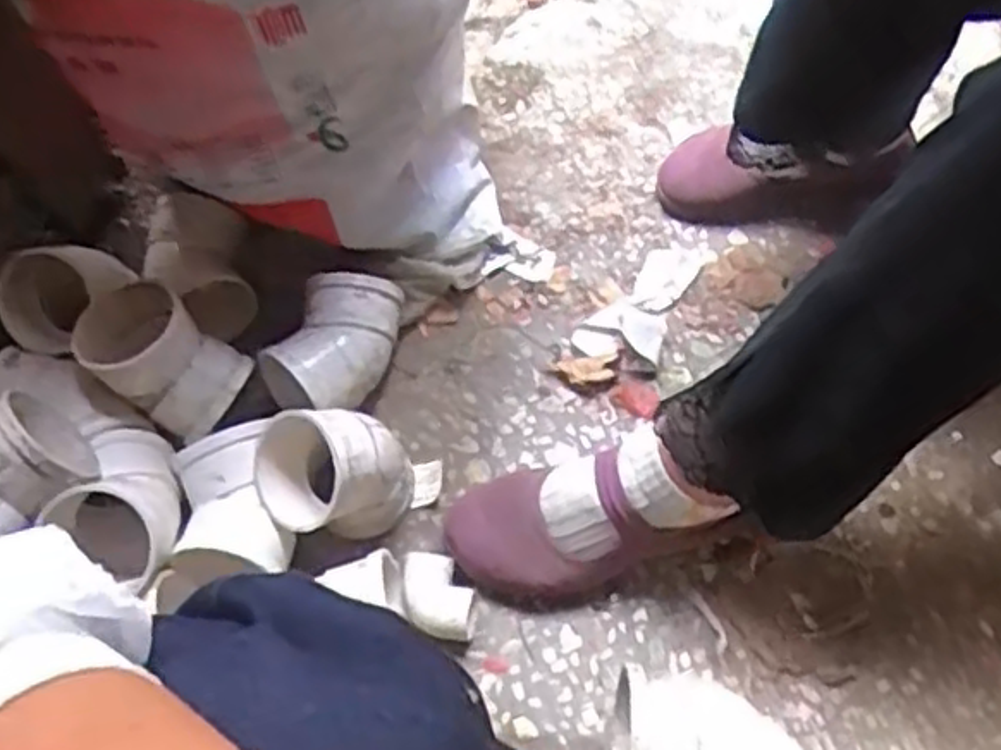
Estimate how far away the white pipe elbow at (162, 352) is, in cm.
72.9
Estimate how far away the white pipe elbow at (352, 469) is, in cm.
71.2
